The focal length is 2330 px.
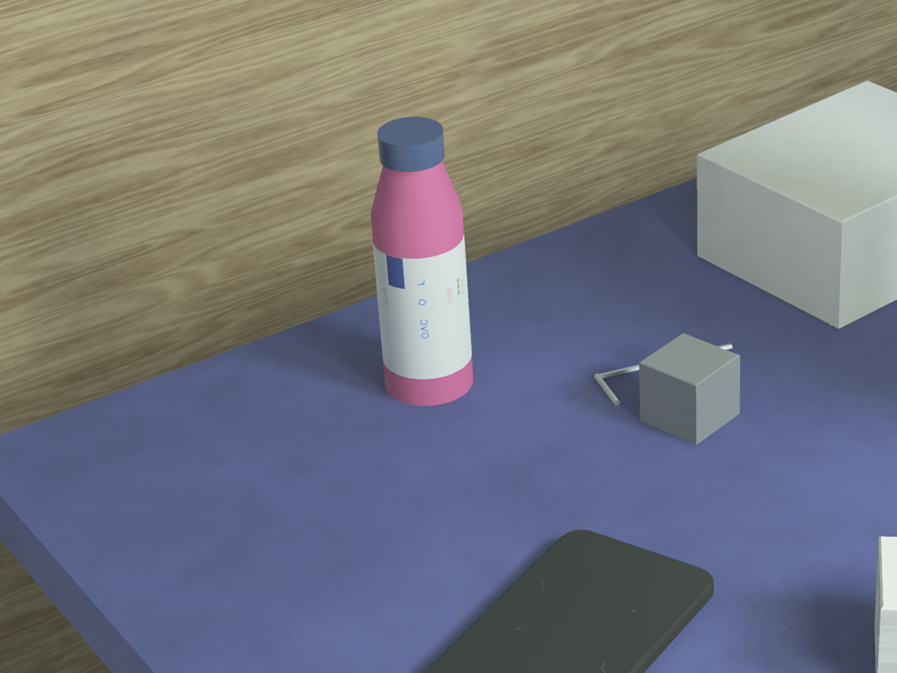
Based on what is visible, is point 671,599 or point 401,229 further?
point 401,229

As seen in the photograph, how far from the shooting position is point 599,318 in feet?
3.820

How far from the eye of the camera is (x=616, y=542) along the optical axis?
0.990 metres

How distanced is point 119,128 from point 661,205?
1.238 feet

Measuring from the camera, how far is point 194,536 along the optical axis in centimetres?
102.6

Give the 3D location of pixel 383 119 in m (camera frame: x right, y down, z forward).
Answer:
(-0.044, -0.146, 1.561)

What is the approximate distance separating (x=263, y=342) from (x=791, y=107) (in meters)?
0.723

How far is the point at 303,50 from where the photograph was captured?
1504mm

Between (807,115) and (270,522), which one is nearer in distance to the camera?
(270,522)

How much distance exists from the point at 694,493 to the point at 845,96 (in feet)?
0.967

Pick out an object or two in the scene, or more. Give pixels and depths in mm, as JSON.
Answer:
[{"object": "cube", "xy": [689, 388], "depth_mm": 1050}]

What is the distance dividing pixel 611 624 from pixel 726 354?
176 mm

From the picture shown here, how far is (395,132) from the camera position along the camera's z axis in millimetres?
1054

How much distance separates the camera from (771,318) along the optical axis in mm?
1154

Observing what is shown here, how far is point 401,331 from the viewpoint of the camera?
108.7 centimetres

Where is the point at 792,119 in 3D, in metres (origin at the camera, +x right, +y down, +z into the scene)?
(0.178, -0.113, 1.207)

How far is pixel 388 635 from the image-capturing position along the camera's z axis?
0.958 metres
